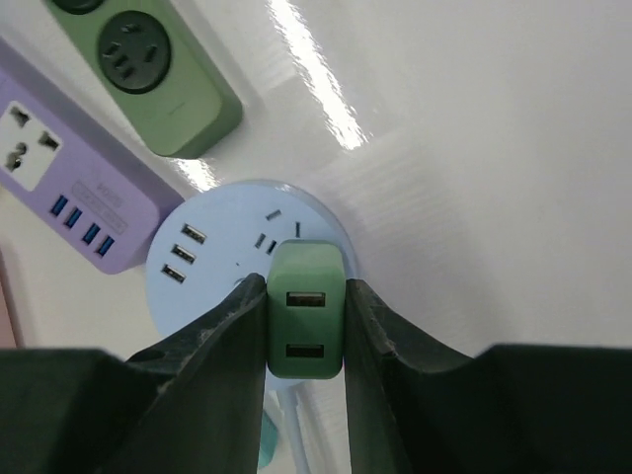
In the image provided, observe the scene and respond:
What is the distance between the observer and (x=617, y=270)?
0.194m

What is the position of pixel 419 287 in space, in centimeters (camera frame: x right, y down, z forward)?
(5.7, 2.9, 20.8)

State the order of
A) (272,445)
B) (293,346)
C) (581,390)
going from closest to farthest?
(581,390) → (293,346) → (272,445)

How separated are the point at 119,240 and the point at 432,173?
0.162 metres

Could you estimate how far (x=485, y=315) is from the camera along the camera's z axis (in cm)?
20.6

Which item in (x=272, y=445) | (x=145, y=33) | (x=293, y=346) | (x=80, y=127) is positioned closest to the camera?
(x=293, y=346)

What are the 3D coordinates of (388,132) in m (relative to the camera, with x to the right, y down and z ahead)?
(0.038, -0.051, 0.197)

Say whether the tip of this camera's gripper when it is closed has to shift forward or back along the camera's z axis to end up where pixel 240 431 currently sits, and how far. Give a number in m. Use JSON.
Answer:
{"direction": "back", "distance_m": 0.054}

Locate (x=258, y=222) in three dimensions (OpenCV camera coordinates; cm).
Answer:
(-2.6, -0.5, 18.4)

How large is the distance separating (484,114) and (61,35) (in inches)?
9.01

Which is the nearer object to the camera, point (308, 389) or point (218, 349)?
point (218, 349)

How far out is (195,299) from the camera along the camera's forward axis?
19.6 cm

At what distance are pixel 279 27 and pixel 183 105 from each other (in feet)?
0.212

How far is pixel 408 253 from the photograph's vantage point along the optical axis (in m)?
0.206

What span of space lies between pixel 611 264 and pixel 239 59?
217mm

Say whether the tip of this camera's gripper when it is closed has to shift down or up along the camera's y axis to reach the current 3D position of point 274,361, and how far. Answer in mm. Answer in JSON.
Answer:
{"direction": "down", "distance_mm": 23}

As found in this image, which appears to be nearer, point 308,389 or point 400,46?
point 400,46

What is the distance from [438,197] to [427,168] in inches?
0.65

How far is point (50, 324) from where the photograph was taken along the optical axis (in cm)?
24.4

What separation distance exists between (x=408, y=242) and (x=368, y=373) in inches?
5.01

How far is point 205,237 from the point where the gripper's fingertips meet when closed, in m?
0.066

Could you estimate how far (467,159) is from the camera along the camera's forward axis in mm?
194

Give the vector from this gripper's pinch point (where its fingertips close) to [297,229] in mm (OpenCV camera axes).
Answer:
(-5, -21, 33)

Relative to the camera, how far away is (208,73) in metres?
0.177

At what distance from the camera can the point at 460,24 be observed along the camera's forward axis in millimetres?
184

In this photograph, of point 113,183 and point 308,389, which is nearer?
point 113,183

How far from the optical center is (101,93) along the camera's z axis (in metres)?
0.213
